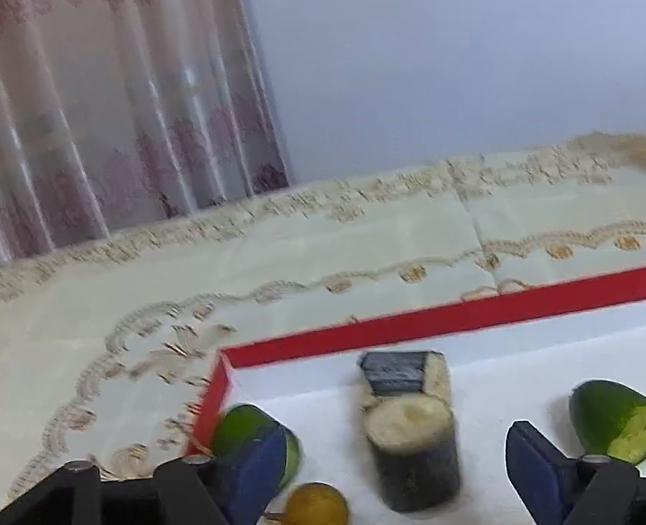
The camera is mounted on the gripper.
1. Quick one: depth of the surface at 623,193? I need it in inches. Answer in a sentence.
In this image, the depth of the surface at 623,193 is roughly 16 in.
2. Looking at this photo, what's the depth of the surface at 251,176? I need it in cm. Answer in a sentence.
In this image, the depth of the surface at 251,176 is roughly 137 cm.
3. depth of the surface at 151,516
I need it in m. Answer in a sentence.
Looking through the camera, the surface at 151,516 is about 0.09 m away.
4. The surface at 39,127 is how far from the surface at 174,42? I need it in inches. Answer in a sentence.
The distance from the surface at 174,42 to the surface at 39,127 is 16 in.
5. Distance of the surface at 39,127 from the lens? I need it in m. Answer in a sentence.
From where the picture was taken, the surface at 39,127 is about 0.87 m away.
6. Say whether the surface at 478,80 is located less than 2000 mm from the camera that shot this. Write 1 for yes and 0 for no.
1
